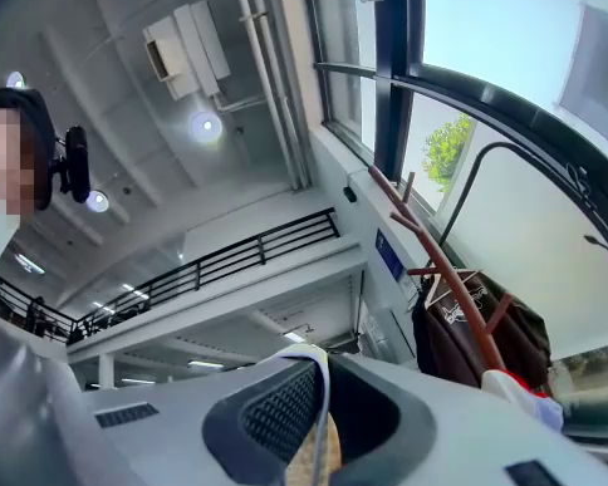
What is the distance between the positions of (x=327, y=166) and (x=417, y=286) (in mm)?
2185

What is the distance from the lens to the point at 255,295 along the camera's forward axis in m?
2.560

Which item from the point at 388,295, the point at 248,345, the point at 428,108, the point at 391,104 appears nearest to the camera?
the point at 428,108

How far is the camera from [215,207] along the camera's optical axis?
4.298 metres

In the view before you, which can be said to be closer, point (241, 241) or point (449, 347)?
point (449, 347)

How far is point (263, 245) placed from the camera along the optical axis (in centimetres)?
331.3

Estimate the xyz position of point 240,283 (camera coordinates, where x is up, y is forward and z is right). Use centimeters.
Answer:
(-56.6, 265.3, -91.8)

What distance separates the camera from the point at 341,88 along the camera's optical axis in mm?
2412

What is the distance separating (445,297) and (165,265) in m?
4.875

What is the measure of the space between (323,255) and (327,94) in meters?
2.550

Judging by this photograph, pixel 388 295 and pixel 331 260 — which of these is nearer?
pixel 388 295

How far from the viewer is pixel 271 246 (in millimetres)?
3261

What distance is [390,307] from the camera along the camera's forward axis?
2.067 meters

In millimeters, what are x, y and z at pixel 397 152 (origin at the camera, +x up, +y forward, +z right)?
(805, 1457, 792)

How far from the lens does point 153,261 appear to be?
13.083ft

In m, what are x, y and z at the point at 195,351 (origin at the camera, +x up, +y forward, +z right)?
(-2.422, 3.738, -2.576)

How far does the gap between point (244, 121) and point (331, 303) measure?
431.0 cm

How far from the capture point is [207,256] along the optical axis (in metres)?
3.485

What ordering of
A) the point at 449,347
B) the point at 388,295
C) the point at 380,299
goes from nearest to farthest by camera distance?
the point at 449,347 < the point at 388,295 < the point at 380,299

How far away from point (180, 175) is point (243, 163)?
5.424ft

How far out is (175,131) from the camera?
344.9 centimetres

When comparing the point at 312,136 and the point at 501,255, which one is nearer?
the point at 501,255

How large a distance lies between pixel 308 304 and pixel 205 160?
13.112ft
